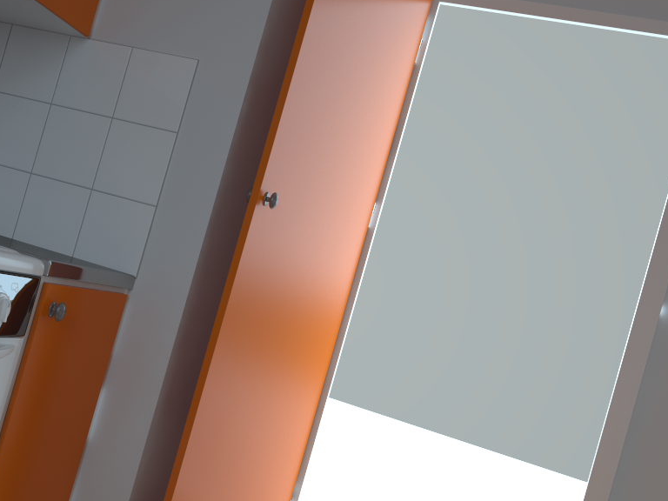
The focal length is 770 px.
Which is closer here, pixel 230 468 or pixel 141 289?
pixel 141 289

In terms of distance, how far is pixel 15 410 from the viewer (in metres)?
1.50

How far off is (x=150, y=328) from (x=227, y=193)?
0.38 m

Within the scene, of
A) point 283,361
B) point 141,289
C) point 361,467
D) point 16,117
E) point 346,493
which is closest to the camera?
point 141,289

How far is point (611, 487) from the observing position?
93.5 inches

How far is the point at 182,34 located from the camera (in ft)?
6.22

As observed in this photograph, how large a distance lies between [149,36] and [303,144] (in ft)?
1.55

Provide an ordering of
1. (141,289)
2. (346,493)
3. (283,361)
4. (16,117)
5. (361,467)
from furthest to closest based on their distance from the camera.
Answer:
1. (361,467)
2. (346,493)
3. (283,361)
4. (16,117)
5. (141,289)

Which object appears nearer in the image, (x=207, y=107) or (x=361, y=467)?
(x=207, y=107)

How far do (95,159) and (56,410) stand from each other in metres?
0.63

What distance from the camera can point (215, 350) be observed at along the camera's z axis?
1.76m

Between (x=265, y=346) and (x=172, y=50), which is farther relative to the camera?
(x=265, y=346)

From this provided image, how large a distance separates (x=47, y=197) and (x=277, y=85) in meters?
0.66

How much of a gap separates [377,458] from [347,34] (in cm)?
957

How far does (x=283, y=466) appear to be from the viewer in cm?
241

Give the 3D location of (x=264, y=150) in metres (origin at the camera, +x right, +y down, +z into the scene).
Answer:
(-0.16, -0.23, 1.79)

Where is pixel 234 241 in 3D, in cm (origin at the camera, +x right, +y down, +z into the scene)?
(-26, -2, 200)

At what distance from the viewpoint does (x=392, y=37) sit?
2.38m

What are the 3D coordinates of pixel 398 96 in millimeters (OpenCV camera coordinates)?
(211, -507, 2575)

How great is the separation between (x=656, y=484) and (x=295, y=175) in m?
1.45

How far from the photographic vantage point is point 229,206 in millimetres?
1914

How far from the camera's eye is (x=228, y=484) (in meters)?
2.03

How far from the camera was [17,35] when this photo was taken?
2002 mm
